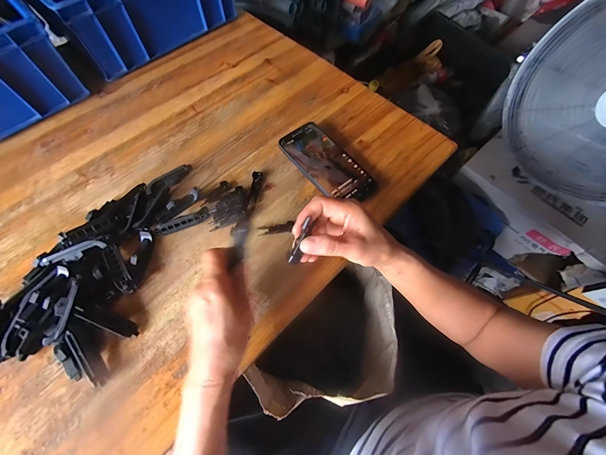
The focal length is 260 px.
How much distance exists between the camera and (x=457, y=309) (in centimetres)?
32.8

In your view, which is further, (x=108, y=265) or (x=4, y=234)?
(x=4, y=234)

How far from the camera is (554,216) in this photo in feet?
2.161

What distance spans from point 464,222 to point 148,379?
26.62 inches

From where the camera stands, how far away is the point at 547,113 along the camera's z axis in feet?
1.983

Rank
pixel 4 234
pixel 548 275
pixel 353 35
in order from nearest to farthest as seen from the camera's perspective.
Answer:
pixel 4 234 < pixel 548 275 < pixel 353 35

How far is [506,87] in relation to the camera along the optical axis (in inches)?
27.18

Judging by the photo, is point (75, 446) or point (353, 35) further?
point (353, 35)

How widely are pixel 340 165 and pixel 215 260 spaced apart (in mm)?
249

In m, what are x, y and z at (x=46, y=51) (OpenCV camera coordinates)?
(-0.404, -0.277, 0.407)

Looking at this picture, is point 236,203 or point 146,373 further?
point 236,203

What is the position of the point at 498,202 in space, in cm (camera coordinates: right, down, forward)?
(54.8, -6.9, 72.4)

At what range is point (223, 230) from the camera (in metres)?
0.372

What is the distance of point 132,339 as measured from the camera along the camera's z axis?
30.0 centimetres

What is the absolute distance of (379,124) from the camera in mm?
468

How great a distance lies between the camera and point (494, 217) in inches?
28.71

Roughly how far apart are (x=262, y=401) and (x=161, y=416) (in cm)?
13.4

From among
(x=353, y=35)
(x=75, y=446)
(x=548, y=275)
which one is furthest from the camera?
(x=353, y=35)

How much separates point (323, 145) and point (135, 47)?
425 mm

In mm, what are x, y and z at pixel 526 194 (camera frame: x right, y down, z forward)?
(590, -86, 683)

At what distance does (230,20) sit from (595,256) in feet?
3.360

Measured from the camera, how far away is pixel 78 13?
41.0cm

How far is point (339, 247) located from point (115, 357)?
0.283 meters
